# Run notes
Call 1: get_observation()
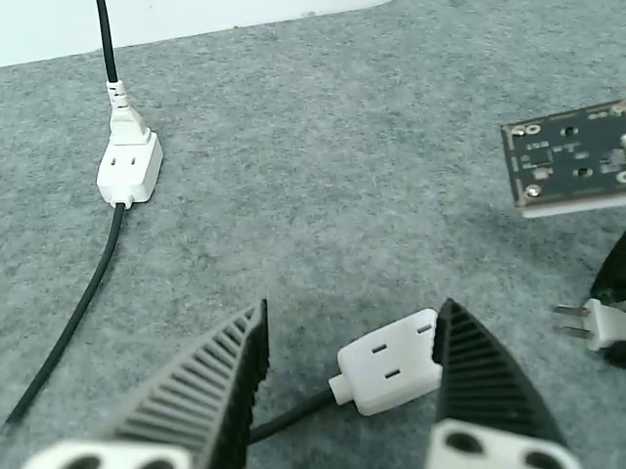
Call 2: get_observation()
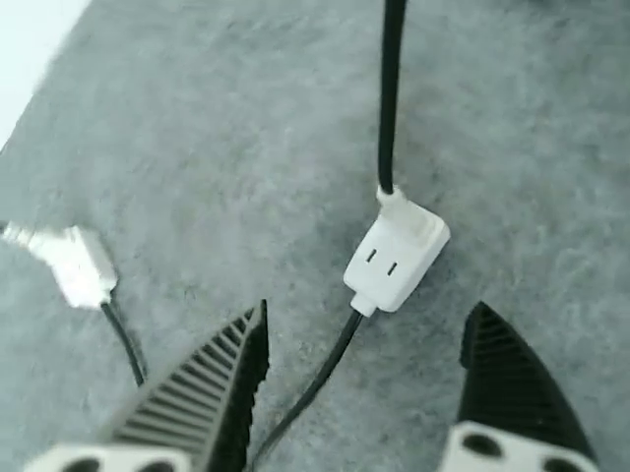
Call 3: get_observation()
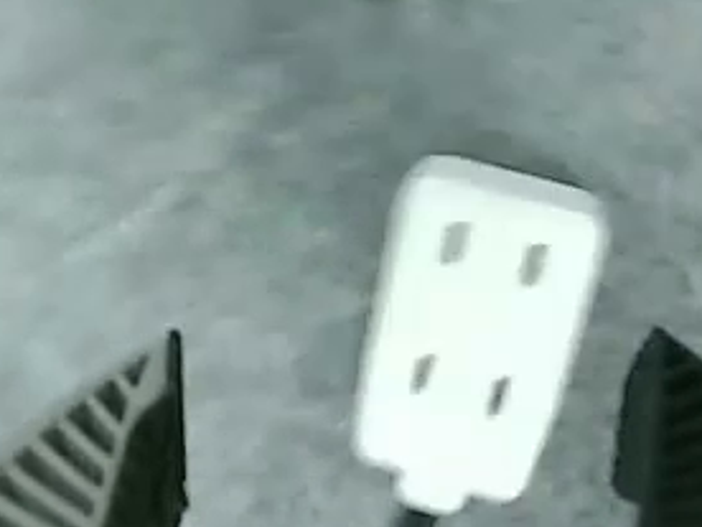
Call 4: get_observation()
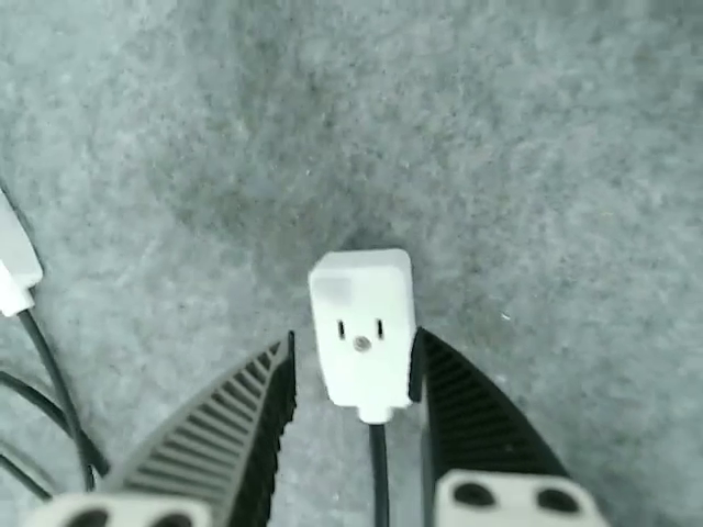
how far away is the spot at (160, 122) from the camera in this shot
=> 17.1 cm
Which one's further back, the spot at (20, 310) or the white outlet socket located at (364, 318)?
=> the spot at (20, 310)
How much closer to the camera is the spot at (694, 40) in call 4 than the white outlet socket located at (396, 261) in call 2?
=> 4.2 cm
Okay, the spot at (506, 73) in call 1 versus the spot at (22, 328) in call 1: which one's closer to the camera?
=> the spot at (22, 328) in call 1
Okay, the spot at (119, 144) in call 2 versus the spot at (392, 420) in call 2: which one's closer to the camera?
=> the spot at (392, 420) in call 2
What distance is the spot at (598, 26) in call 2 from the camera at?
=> 18.1 cm
